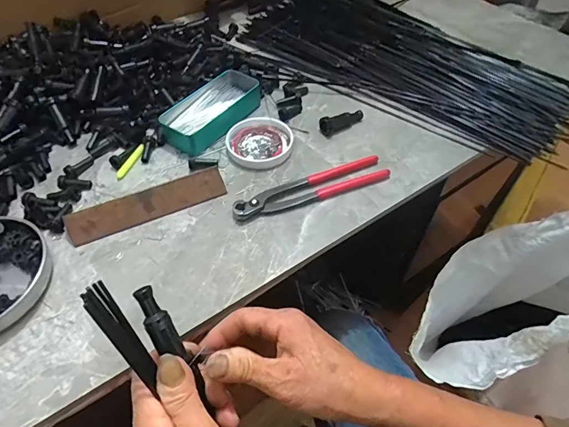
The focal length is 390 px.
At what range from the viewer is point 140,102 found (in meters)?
0.594

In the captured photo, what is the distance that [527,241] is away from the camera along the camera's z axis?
2.172 ft

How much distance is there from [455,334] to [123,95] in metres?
0.920

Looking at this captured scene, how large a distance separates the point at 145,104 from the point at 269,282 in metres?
0.354

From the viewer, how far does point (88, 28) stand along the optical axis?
696 millimetres

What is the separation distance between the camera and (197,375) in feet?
0.923

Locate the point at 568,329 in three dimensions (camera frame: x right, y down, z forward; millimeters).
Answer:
(357, 146, 496)

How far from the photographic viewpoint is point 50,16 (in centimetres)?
68.6

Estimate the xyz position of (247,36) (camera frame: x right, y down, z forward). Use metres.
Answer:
(-0.070, -0.332, 0.740)

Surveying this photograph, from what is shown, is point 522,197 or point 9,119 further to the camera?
point 522,197

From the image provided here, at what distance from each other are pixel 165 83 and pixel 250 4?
0.327 metres

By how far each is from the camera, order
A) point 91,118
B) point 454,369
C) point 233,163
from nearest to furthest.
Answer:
1. point 233,163
2. point 91,118
3. point 454,369

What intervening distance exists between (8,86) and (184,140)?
0.893 ft

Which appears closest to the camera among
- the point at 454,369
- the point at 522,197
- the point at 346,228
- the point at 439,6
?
the point at 346,228

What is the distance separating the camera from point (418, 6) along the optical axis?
846 millimetres

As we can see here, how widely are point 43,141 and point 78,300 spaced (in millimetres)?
266

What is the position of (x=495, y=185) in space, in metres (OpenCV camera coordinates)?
(0.740, -0.098, 1.385)

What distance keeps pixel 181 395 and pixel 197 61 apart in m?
0.561

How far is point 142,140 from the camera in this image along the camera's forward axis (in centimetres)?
55.2

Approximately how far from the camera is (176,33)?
0.722 meters

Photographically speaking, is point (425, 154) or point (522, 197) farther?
point (522, 197)

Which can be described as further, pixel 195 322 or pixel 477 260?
pixel 477 260

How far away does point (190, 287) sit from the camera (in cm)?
41.1
